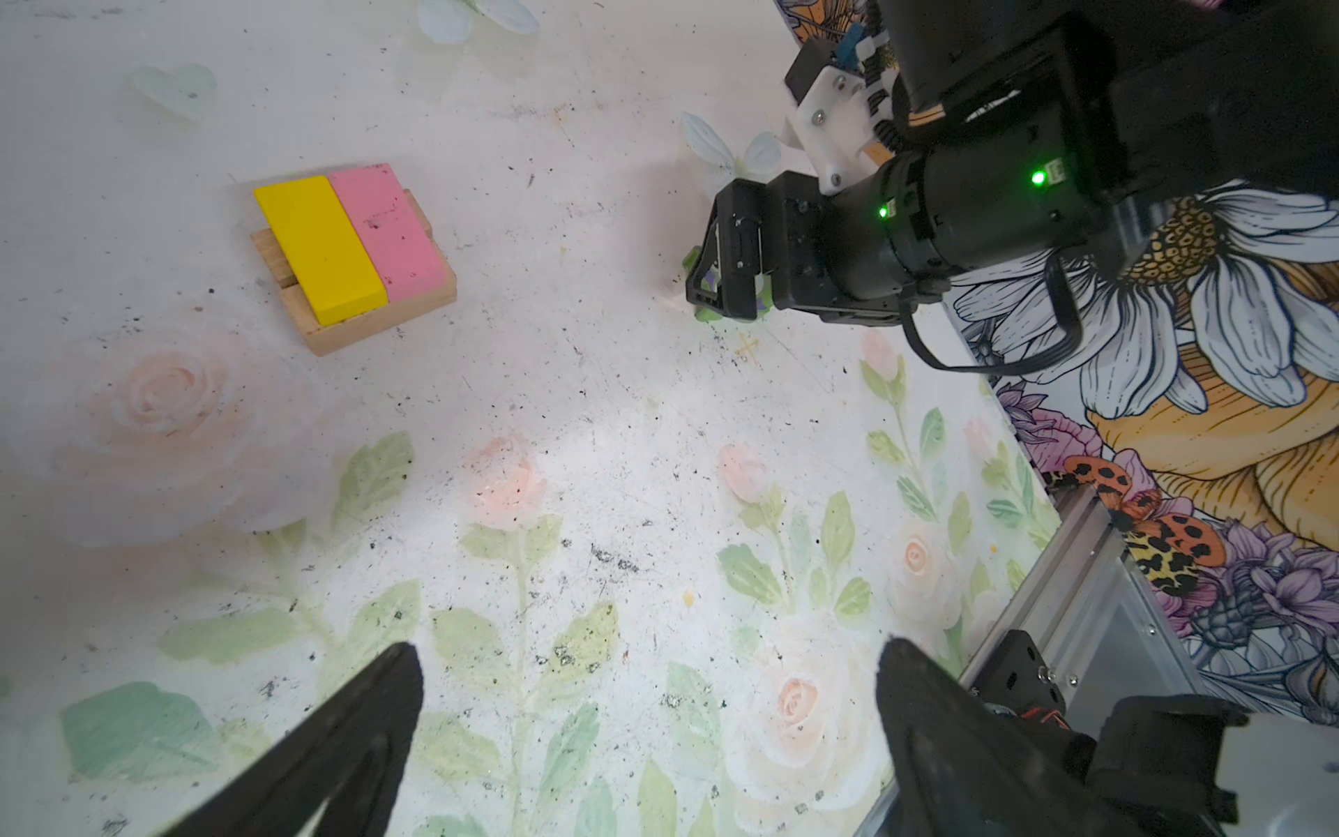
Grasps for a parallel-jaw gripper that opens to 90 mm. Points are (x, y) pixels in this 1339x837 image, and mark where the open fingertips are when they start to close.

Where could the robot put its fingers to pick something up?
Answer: [[260, 301], [442, 242]]

